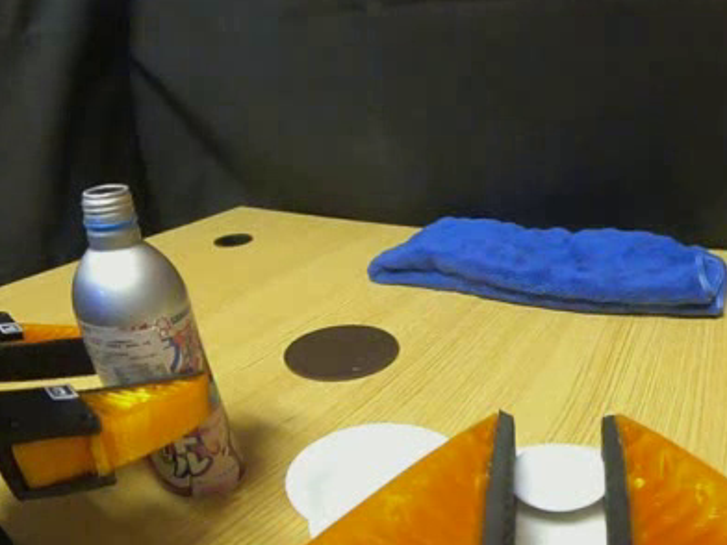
1. distance from camera to pixel column 336, row 455? (in centimeters) Format: JSON
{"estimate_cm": 27.5}
2. depth check: pixel column 716, row 91 vs pixel column 238, row 430, which is farther
Format: JSON
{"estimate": "pixel column 716, row 91"}
3. Give me the range from the camera to pixel column 145, row 367. (in centimeters) Format: JSON
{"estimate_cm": 27.2}
